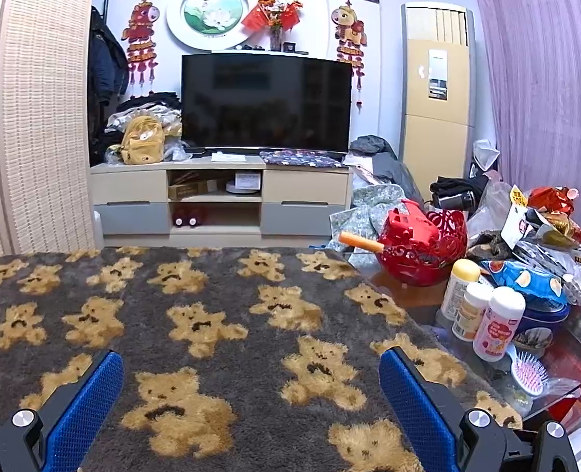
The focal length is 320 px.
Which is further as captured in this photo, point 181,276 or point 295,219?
point 295,219

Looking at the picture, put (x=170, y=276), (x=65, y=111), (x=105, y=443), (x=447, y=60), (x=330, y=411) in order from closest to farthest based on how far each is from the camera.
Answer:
(x=105, y=443), (x=330, y=411), (x=170, y=276), (x=65, y=111), (x=447, y=60)

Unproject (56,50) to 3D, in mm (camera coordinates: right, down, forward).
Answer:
(-782, -690, 747)

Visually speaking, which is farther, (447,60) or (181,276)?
(447,60)

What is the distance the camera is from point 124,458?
20.9 cm

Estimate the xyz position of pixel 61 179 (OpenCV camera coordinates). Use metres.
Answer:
(-0.817, -0.226, 0.923)

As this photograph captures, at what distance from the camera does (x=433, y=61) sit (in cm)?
164.6

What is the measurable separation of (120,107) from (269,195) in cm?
111.8

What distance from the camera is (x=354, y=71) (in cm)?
202.8

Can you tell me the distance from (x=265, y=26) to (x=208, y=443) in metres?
2.25

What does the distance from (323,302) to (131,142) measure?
4.898 feet

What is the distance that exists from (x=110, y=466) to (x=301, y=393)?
217mm

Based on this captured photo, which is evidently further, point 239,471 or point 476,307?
point 476,307

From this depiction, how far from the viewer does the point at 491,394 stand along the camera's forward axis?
31.4 centimetres

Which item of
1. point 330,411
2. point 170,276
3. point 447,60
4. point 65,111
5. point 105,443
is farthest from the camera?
point 447,60

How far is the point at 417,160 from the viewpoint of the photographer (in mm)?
1901

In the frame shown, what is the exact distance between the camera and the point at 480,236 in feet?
1.93

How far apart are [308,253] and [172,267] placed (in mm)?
292

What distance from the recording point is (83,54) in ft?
3.00

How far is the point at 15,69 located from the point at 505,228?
1322 millimetres

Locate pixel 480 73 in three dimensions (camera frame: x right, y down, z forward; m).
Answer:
(1.286, -1.088, 1.624)

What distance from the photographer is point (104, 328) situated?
387 millimetres

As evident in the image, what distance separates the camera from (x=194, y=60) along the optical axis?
1726 mm
